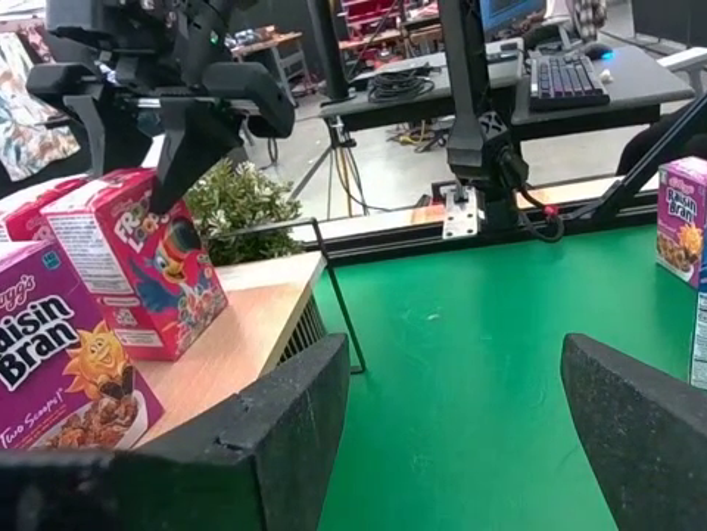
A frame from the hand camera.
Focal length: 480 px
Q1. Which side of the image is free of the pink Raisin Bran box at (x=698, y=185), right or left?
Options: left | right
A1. left

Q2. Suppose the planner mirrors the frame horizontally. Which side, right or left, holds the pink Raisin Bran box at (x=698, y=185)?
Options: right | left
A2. left

